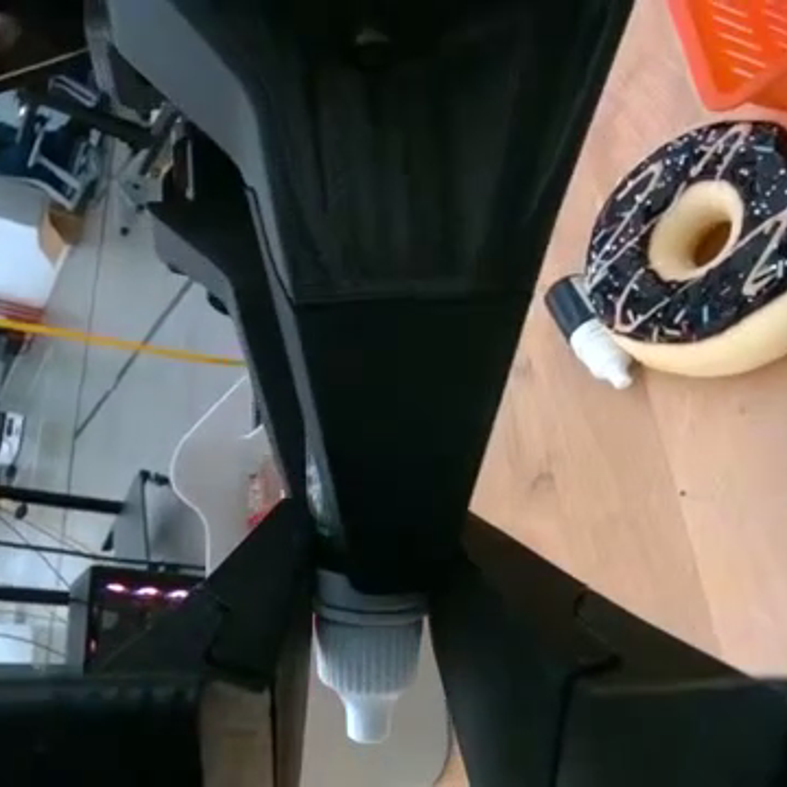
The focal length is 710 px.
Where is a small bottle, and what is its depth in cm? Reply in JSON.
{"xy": [595, 348], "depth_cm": 25.3}
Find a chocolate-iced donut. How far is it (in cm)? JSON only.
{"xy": [733, 226], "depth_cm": 20.5}
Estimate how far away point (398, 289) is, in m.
0.064
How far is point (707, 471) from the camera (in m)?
0.224
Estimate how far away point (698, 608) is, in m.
0.218
